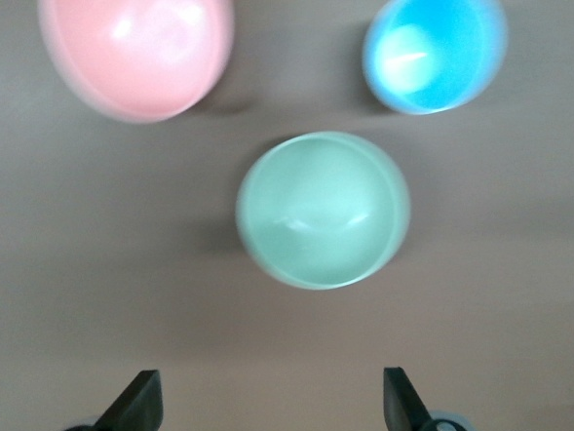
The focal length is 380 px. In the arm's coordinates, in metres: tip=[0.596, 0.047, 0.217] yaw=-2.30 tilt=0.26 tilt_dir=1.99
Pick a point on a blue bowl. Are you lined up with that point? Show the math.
Blue bowl: at (434, 53)
Spot straight below the gripper: (308, 222)
Gap right in the image ≈ 0.097 m
Gap up in the image ≈ 0.142 m
Image right, in the arm's axes = (cos(yaw), sin(yaw)) = (cos(-2.30), sin(-2.30)) = (-0.666, -0.746)
Image up, in the arm's axes = (-sin(yaw), cos(yaw)) = (0.746, -0.666)
Move = gap right × image right + gap up × image up = 0.097 × (-0.666, -0.746) + 0.142 × (0.746, -0.666) = (0.041, -0.167) m
Goal = tip + move = (0.596, 0.047) + (0.041, -0.167) = (0.637, -0.120) m
Length of the move = √(0.041² + (-0.167)²) = 0.172 m
Lined up (within 0.02 m)? 0.172 ≥ 0.02, so no
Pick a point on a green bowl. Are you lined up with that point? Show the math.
Green bowl: at (323, 209)
Spot straight below the gripper: (308, 222)
Gap right in the image ≈ 0.013 m
Gap up in the image ≈ 0.013 m
Image right, in the arm's axes = (cos(yaw), sin(yaw)) = (cos(-2.30), sin(-2.30)) = (-0.666, -0.746)
Image up, in the arm's axes = (-sin(yaw), cos(yaw)) = (0.746, -0.666)
Move = gap right × image right + gap up × image up = 0.013 × (-0.666, -0.746) + 0.013 × (0.746, -0.666) = (0.001, -0.018) m
Goal = tip + move = (0.596, 0.047) + (0.001, -0.018) = (0.597, 0.029) m
Length of the move = √(0.001² + (-0.018)²) = 0.018 m
Lined up (within 0.02 m)? 0.018 < 0.02, so yes
